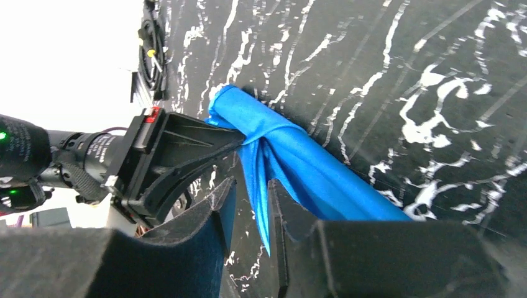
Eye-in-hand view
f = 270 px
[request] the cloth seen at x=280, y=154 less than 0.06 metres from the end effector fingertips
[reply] no
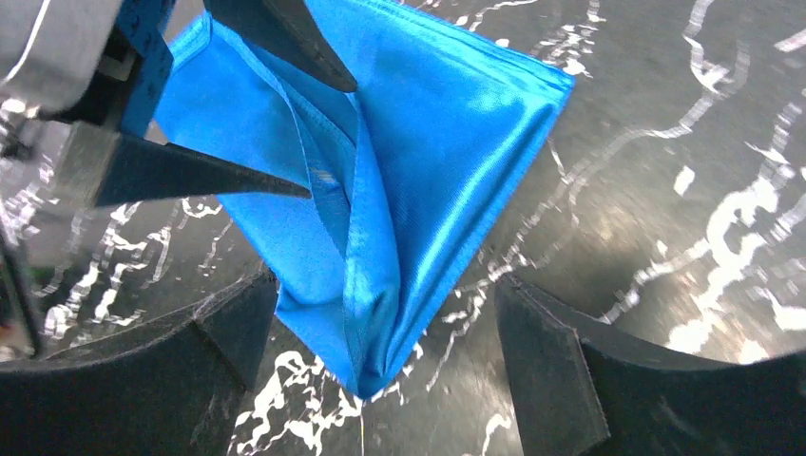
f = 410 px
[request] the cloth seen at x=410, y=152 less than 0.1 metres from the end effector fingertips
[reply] yes
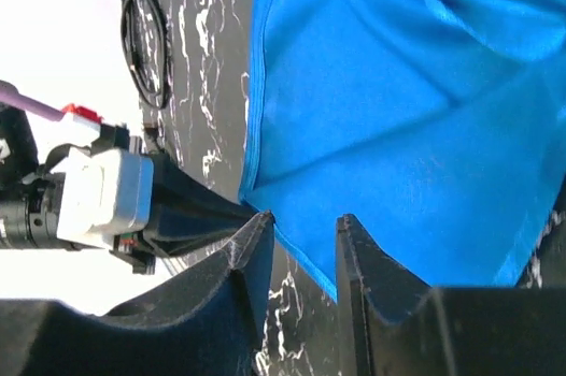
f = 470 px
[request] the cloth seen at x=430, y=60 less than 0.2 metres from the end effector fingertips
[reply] yes
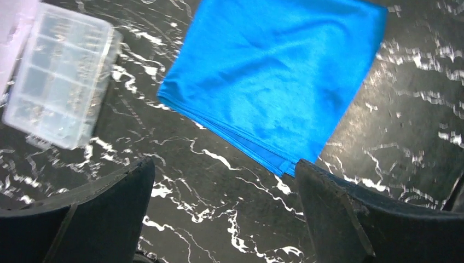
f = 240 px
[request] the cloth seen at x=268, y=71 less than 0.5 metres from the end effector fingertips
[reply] yes
